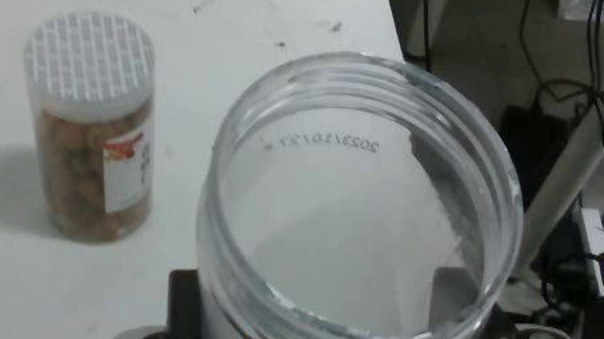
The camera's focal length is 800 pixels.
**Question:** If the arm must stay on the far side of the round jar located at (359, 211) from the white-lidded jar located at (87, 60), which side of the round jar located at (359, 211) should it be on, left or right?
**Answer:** right

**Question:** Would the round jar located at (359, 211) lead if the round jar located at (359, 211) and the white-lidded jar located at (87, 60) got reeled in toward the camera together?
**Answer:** yes

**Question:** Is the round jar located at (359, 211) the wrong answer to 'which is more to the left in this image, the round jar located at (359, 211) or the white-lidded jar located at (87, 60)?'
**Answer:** yes

